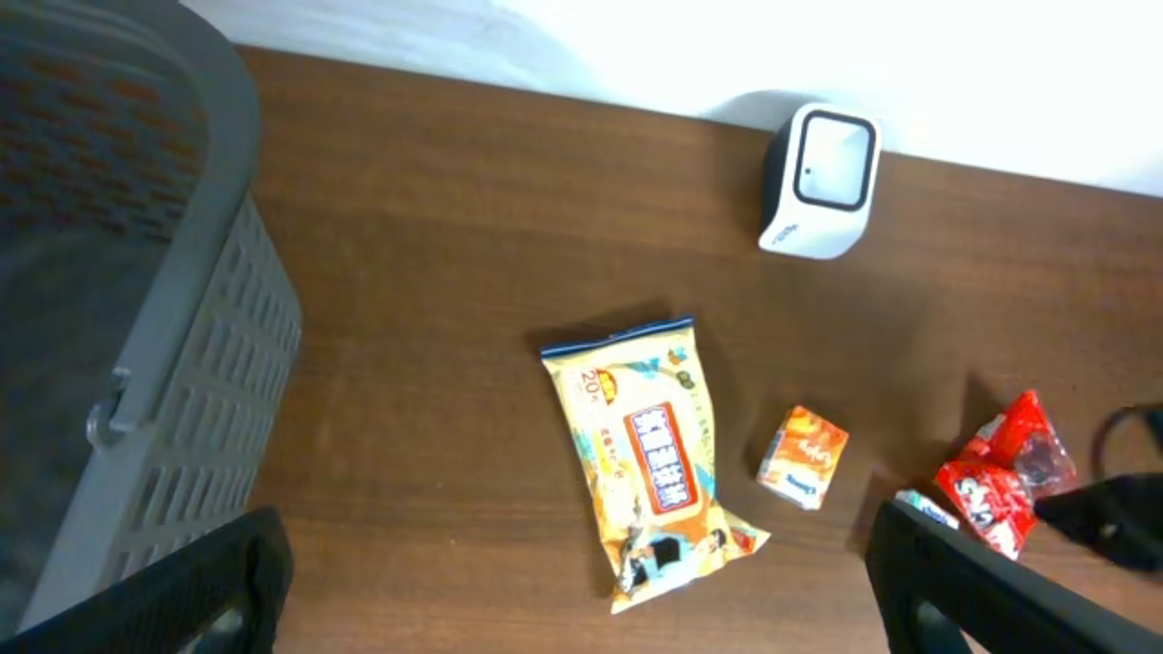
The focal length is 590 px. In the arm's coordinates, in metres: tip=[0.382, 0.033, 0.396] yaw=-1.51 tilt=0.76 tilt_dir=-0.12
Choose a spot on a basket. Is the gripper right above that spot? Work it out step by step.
Basket: pixel (122, 106)
Spot straight below the gripper: (496, 510)
Gap right in the picture ~ -0.211 m
Gap up in the picture ~ 0.202 m
Picture right, in the arm's axes = (cos(yaw), sin(yaw)) = (cos(-1.51), sin(-1.51)) = (0.061, -0.998)
Picture up, in the arm's axes = (-sin(yaw), cos(yaw)) = (0.998, 0.061)
Move = gap right * picture right + gap up * picture up = -0.211 * (0.061, -0.998) + 0.202 * (0.998, 0.061) = (0.189, 0.223) m
Target = tip + move = (0.382, 0.033) + (0.189, 0.223) = (0.571, 0.256) m
Length of the move = sqrt(0.189**2 + 0.223**2) = 0.292 m
Lined up (within 0.02 m)? 0.292 >= 0.02, so no
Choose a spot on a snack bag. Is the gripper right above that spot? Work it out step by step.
Snack bag: pixel (627, 378)
Spot straight below the gripper: (496, 510)
Gap right in the picture ~ 0.104 m
Gap up in the picture ~ 0.107 m
Picture right, in the arm's axes = (cos(yaw), sin(yaw)) = (cos(-1.51), sin(-1.51)) = (0.061, -0.998)
Picture up, in the arm's axes = (-sin(yaw), cos(yaw)) = (0.998, 0.061)
Move = gap right * picture right + gap up * picture up = 0.104 * (0.061, -0.998) + 0.107 * (0.998, 0.061) = (0.113, -0.097) m
Target = tip + move = (0.382, 0.033) + (0.113, -0.097) = (0.495, -0.064) m
Length of the move = sqrt(0.113**2 + (-0.097)**2) = 0.149 m
Lined up (within 0.02 m)? 0.149 >= 0.02, so no
